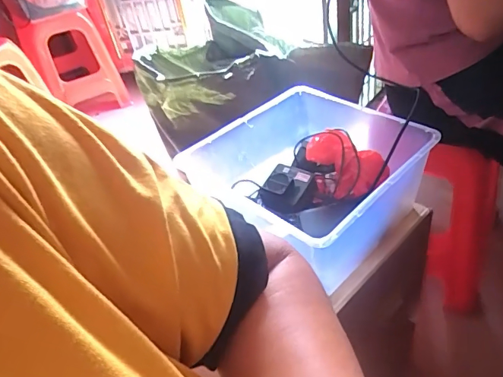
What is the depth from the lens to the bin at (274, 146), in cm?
72.1
